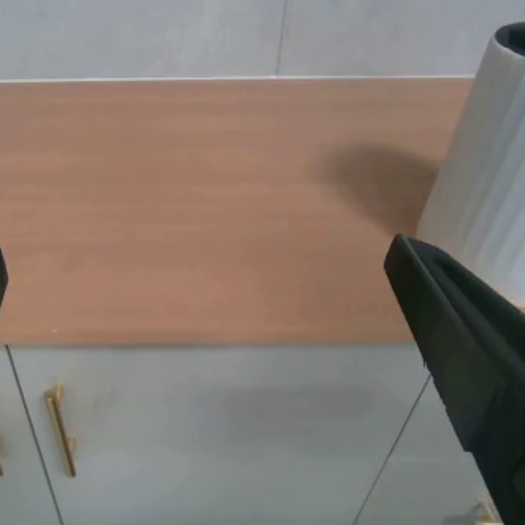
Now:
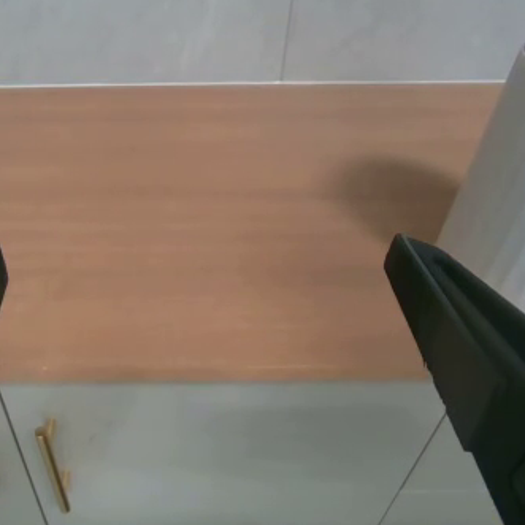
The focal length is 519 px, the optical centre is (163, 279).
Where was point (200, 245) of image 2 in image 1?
[198, 224]
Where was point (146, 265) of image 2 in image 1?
[147, 242]
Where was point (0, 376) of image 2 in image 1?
[11, 340]
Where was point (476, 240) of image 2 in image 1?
[453, 215]
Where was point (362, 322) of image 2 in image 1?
[348, 292]
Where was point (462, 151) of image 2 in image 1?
[447, 140]
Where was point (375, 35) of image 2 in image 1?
[365, 31]
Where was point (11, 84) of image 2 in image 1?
[17, 79]
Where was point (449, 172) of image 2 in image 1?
[435, 159]
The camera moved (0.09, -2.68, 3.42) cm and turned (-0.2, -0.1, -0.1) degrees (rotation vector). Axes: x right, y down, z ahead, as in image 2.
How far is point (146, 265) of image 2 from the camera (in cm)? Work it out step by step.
In image 1: (147, 242)
Lens distortion: small
Without the rotation = (147, 242) rotated by (0.2, 0.1, 0.1) degrees = (148, 240)
Parallax in y = 240 - 265 = -25 px
Pixels from centre = 240 - 279 = -39 px
Depth = (focal length × move down - pixels from centre × move ahead) / parallax = (519 × (-2.68) - (-39) × 3.42) / (-25) = (-1390.92 - (-133.38)) / (-25) = -1257.54 / (-25) = 50.3 cm
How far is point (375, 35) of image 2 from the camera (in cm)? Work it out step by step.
In image 1: (365, 31)
Lens distortion: small
Without the rotation = (365, 31) rotated by (0.2, 0.1, 0.1) degrees = (367, 29)
Parallax in x = 367 - 375 = -8 px, too small to triangulate
Depth ≈ 83.0 cm
